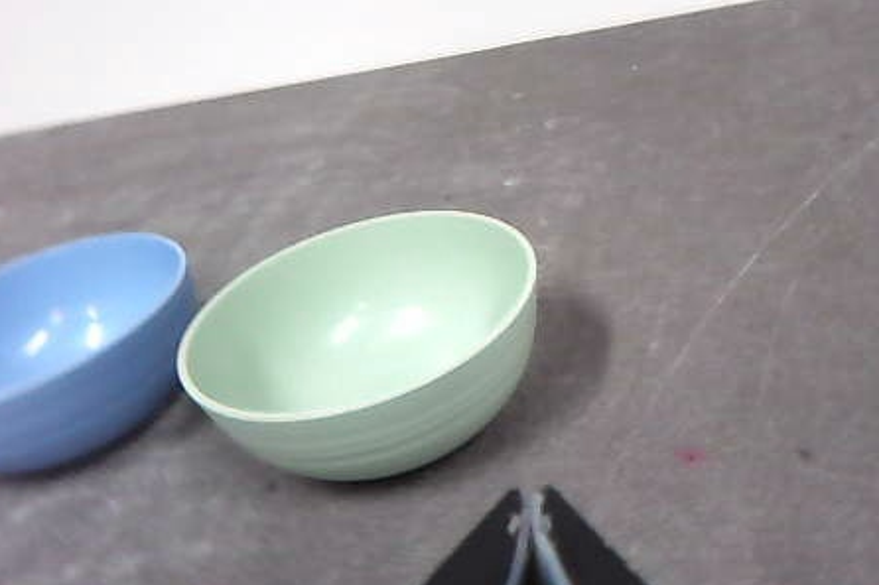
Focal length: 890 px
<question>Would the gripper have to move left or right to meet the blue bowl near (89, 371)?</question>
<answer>Left.</answer>
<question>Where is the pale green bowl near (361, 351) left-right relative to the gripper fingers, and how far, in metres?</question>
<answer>It comes to 0.076 metres left.</answer>
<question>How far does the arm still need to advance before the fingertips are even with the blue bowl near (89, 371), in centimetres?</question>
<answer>21.2 centimetres in the pointing direction.</answer>
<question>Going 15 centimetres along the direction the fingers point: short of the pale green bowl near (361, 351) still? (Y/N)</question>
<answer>Y</answer>
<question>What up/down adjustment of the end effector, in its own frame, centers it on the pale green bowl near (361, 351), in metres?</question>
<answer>Go 0.076 metres down.</answer>
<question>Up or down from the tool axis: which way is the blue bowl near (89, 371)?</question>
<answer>Move the gripper down.</answer>
